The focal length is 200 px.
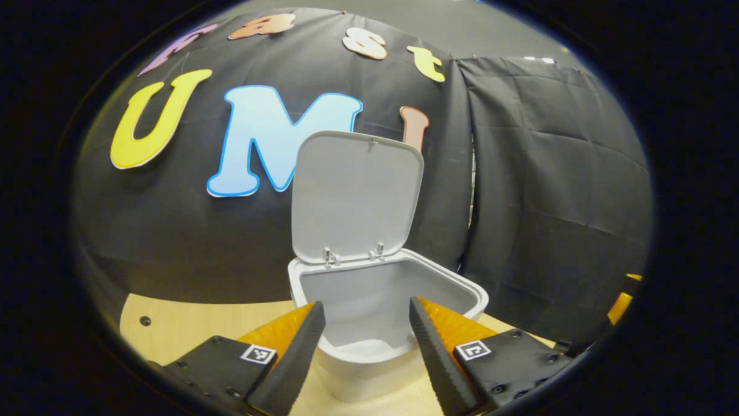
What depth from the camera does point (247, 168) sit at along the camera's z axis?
0.400 m

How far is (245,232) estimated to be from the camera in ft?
1.423

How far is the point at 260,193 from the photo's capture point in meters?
0.436

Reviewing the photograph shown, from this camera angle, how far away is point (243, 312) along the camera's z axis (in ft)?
1.338

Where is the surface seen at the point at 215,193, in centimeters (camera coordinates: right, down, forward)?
(-37.0, -4.6, 36.4)

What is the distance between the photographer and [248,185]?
1.352 ft

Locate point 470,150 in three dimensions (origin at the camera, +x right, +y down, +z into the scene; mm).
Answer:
(508, -334, 853)

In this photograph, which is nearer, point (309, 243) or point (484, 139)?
point (309, 243)

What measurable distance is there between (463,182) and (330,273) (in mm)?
812

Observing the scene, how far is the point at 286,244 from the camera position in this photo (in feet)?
1.648

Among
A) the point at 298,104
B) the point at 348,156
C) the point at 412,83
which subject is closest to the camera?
the point at 348,156

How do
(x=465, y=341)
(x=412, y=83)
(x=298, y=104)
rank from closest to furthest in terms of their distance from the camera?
1. (x=465, y=341)
2. (x=298, y=104)
3. (x=412, y=83)

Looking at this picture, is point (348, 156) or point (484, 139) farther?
point (484, 139)

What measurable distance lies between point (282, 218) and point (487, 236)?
2.830 feet

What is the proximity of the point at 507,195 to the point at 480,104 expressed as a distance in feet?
1.986

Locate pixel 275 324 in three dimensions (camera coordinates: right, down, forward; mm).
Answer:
(-57, 80, 89)

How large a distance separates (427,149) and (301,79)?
563 millimetres

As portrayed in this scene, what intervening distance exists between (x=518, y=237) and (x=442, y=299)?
716 mm

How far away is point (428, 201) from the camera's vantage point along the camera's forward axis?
78.8cm

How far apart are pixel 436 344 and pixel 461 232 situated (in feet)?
3.069

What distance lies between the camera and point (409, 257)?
324 mm

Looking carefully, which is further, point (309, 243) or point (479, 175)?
point (479, 175)

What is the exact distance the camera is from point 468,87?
84.4 cm
